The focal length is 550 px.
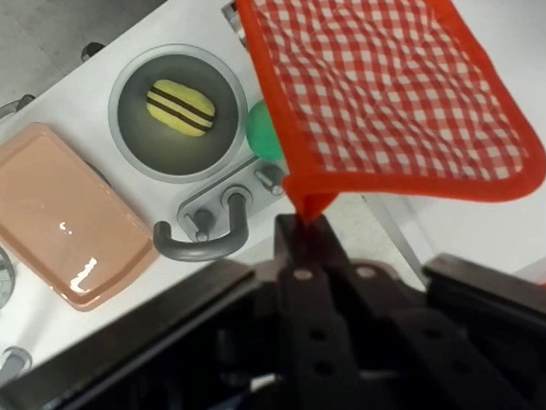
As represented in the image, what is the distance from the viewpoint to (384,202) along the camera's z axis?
0.918 ft

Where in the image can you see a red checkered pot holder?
[390, 84]

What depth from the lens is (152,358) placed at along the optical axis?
0.097 meters

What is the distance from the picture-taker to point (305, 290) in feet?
0.399

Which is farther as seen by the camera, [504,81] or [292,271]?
[504,81]

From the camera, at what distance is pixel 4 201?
0.624 meters

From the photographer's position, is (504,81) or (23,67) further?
(23,67)

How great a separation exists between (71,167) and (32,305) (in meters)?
0.213

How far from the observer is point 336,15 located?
8.02 inches

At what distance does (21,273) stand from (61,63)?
0.497 metres

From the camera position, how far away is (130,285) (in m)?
0.688

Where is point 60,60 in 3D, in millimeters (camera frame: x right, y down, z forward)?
(-407, -279, 1009)

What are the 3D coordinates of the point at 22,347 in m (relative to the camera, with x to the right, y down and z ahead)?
(-0.343, 0.196, 0.719)

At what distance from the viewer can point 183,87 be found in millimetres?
633

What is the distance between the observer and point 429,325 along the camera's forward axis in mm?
105

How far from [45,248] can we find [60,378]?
0.609 metres

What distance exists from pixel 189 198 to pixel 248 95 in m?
0.143

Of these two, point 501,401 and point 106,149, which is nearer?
point 501,401
